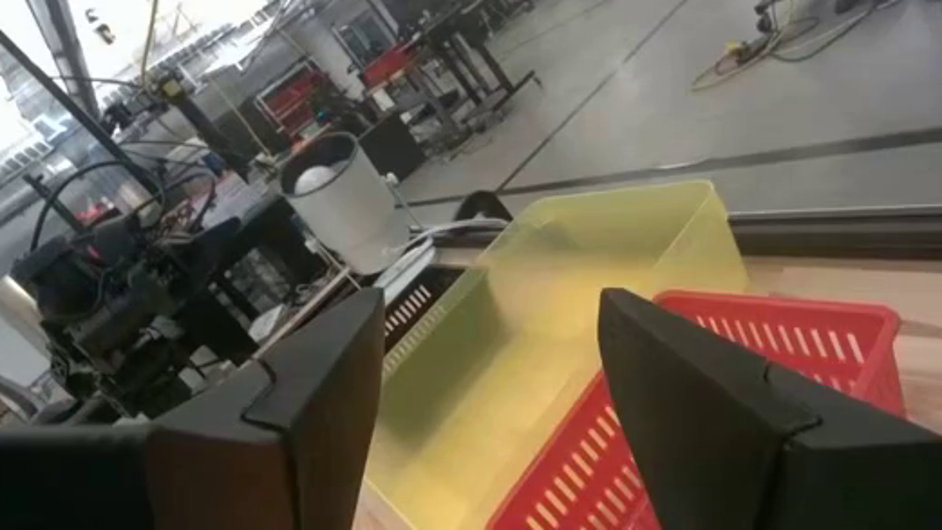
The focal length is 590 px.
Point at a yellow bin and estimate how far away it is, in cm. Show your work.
Position in the image: (490, 369)
Edges: (374, 486), (707, 183)
Span in the image = sqrt((707 - 374)**2 + (486 - 183)**2) = 450 px
True span ~ 31.6 cm
Distance from the camera = focal length * true span / span in the image = 590 * 31.6 / 450 = 41.4 cm
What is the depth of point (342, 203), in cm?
65.9
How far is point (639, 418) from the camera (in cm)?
9.0
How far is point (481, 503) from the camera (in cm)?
35.0
